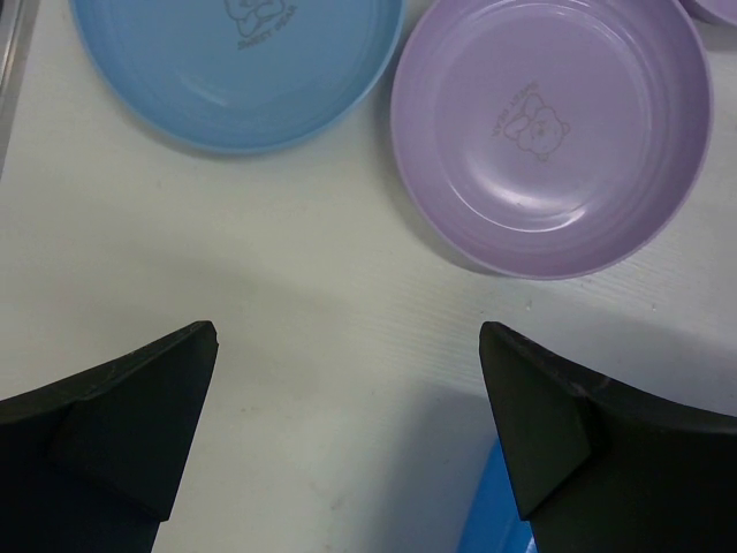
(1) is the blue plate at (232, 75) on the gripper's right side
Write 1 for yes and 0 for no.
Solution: 0
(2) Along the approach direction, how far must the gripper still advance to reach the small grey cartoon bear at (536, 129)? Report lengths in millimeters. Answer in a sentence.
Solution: The forward distance from the fingertips along the approach axis to the small grey cartoon bear at (536, 129) is 182 millimeters.
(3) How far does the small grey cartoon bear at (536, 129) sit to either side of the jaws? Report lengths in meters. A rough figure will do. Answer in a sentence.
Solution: Centering the tool tip on the small grey cartoon bear at (536, 129) calls for a sideways translation of 0.11 meters right.
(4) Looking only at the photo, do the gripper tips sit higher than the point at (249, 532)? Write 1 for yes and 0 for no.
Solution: 1.
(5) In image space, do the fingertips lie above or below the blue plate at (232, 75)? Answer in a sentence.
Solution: The fingertips appear below the blue plate at (232, 75) in the frame.
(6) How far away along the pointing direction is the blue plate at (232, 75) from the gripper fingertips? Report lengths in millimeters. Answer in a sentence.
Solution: The approach depth from the fingertips to the blue plate at (232, 75) is about 202 millimeters.
